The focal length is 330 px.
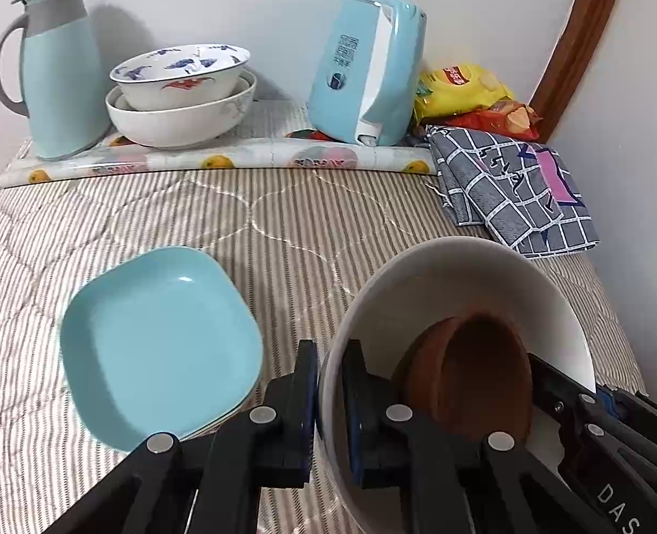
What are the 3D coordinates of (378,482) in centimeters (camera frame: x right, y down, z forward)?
(1.2, 5.1, 6.6)

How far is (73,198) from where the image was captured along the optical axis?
297mm

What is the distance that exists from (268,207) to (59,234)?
0.237 meters

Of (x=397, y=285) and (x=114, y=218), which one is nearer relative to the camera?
(x=397, y=285)

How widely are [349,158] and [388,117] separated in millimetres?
69

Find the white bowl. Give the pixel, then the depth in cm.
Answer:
(468, 279), 13.2 cm

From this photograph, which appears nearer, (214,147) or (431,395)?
(431,395)

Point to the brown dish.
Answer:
(479, 371)

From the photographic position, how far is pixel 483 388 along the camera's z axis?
12.4 centimetres

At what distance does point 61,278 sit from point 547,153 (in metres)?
0.669

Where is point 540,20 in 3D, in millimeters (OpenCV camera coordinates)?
(407, -472, 404)

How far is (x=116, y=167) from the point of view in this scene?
316mm

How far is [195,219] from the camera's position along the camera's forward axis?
1.024ft

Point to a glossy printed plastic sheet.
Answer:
(225, 160)

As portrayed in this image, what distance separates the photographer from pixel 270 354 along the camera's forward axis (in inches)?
9.77

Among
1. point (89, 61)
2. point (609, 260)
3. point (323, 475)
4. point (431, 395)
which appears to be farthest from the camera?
point (609, 260)

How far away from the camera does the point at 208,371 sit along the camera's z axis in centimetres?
22.1

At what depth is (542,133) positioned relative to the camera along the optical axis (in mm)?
579

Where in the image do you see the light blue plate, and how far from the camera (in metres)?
(160,344), 0.223 metres

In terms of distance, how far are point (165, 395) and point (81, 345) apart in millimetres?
78

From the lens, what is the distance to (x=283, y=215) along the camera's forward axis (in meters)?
0.335
